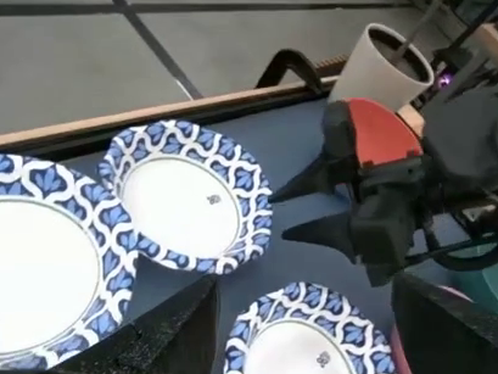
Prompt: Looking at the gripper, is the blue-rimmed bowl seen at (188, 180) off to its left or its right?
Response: I'm going with left.

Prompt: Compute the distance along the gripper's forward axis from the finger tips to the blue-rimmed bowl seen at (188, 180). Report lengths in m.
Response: Around 0.351 m to go.

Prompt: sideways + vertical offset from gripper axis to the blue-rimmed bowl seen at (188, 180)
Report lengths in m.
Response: Go 0.109 m to the left and 0.056 m down.

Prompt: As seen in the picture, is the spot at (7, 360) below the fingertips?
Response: Yes.

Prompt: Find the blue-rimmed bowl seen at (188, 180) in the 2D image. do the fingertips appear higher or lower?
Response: The fingertips are lower in the 2D image.

